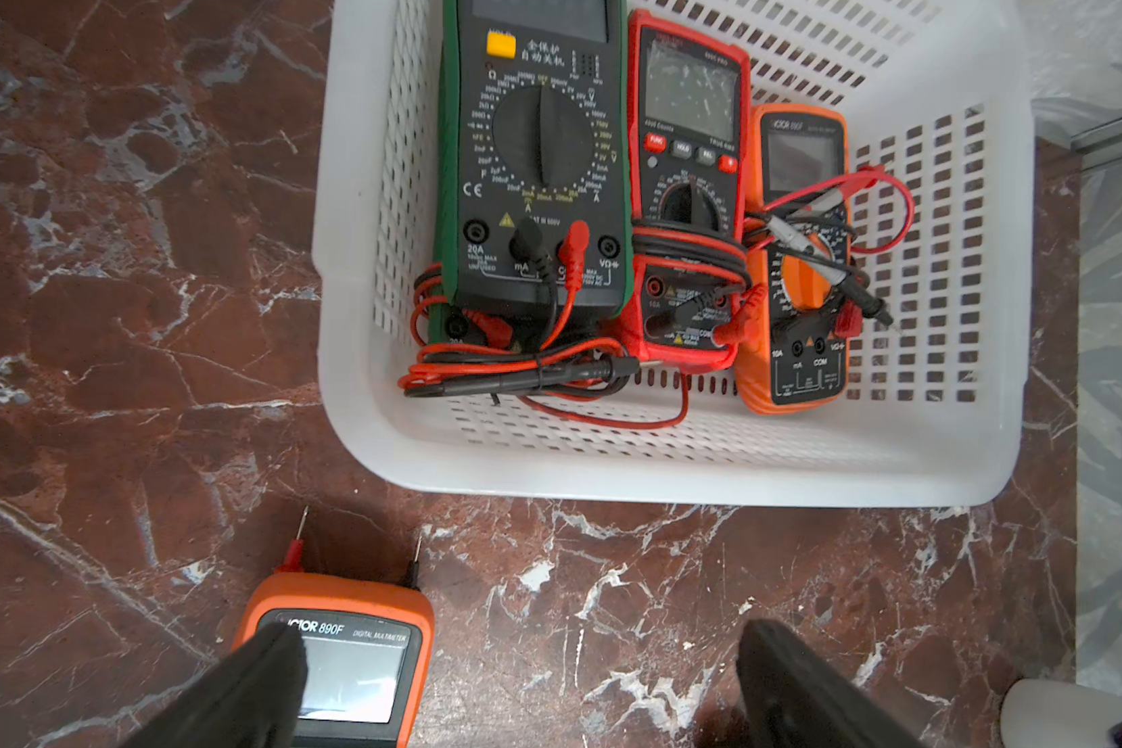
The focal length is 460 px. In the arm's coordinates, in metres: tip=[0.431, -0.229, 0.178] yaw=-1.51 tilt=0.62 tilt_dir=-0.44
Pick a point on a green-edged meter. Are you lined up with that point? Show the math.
Green-edged meter: at (538, 160)
Spot straight below the gripper: (423, 505)
Offset right in the picture ≈ 0.036 m
Offset up in the picture ≈ 0.145 m
Picture right, in the arm's axes = (cos(yaw), sin(yaw)) = (cos(-1.51), sin(-1.51)) = (0.061, -0.998)
Picture up, in the arm's axes = (-sin(yaw), cos(yaw)) = (0.998, 0.061)
Move = offset right × picture right + offset up × picture up = 0.036 × (0.061, -0.998) + 0.145 × (0.998, 0.061) = (0.147, -0.027) m
Target = tip + move = (0.431, -0.229) + (0.147, -0.027) = (0.578, -0.256) m
Length of the move = √(0.147² + (-0.027)²) = 0.149 m
Lined up (within 0.02 m)? 0.149 ≥ 0.02, so no
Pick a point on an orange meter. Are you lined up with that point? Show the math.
Orange meter: at (795, 265)
Spot straight below the gripper: (423, 505)
Offset right in the picture ≈ 0.214 m
Offset up in the picture ≈ 0.130 m
Picture right, in the arm's axes = (cos(yaw), sin(yaw)) = (cos(-1.51), sin(-1.51)) = (0.061, -0.998)
Picture up, in the arm's axes = (-sin(yaw), cos(yaw)) = (0.998, 0.061)
Move = offset right × picture right + offset up × picture up = 0.214 × (0.061, -0.998) + 0.130 × (0.998, 0.061) = (0.143, -0.206) m
Target = tip + move = (0.431, -0.229) + (0.143, -0.206) = (0.574, -0.435) m
Length of the move = √(0.143² + (-0.206)²) = 0.251 m
Lined up (within 0.02 m)? 0.251 ≥ 0.02, so no
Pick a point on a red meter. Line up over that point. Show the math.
Red meter: at (690, 194)
Spot straight below the gripper: (423, 505)
Offset right in the picture ≈ 0.127 m
Offset up in the picture ≈ 0.153 m
Picture right, in the arm's axes = (cos(yaw), sin(yaw)) = (cos(-1.51), sin(-1.51)) = (0.061, -0.998)
Picture up, in the arm's axes = (-sin(yaw), cos(yaw)) = (0.998, 0.061)
Move = offset right × picture right + offset up × picture up = 0.127 × (0.061, -0.998) + 0.153 × (0.998, 0.061) = (0.160, -0.117) m
Target = tip + move = (0.431, -0.229) + (0.160, -0.117) = (0.591, -0.346) m
Length of the move = √(0.160² + (-0.117)²) = 0.198 m
Lined up before the move (within 0.02 m)? 0.198 ≥ 0.02, so no
